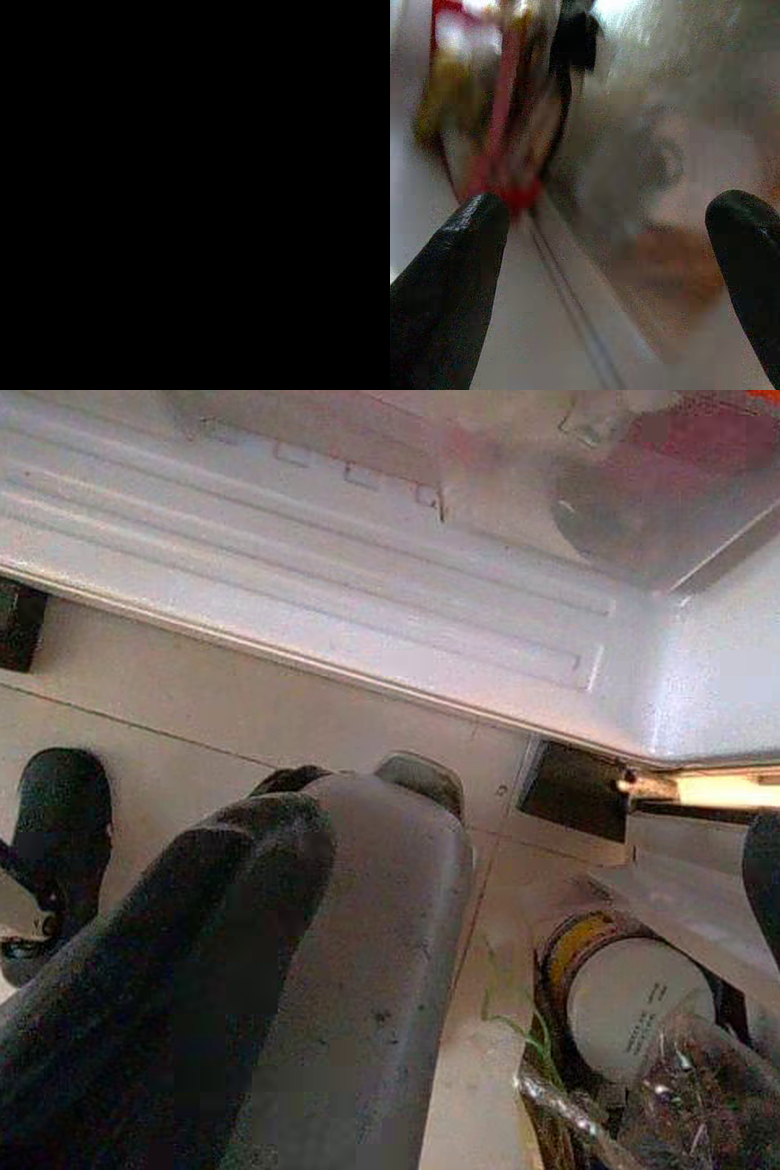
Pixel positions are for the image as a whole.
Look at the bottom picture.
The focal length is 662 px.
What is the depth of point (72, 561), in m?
0.453
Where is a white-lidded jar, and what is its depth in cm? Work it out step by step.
Location: (623, 1000)
Endpoints: (597, 951), (655, 1033)
Size in the image = sqrt((655 - 597)**2 + (1033 - 951)**2) = 100 px
Real size ~ 7.1 cm
Distance = focal length * real size / size in the image = 662 * 7.1 / 100 = 47.0 cm
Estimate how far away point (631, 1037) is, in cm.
47.7
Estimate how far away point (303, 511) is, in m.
0.453
